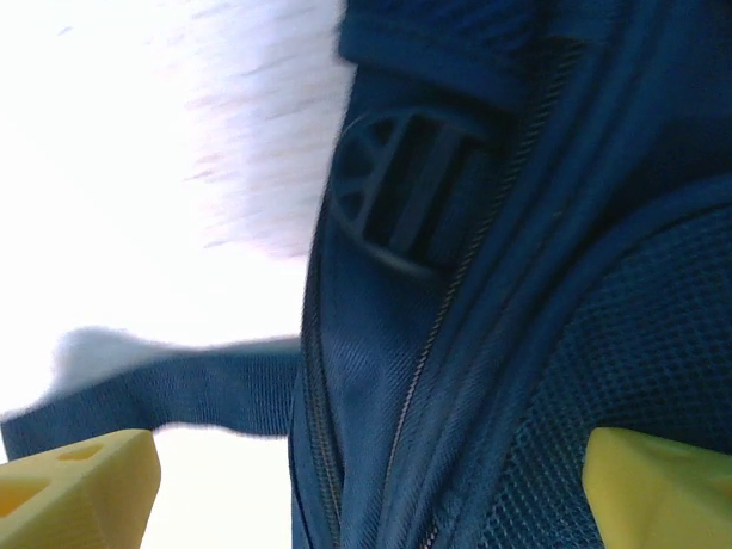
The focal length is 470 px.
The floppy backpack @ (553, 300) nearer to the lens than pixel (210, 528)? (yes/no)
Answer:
yes
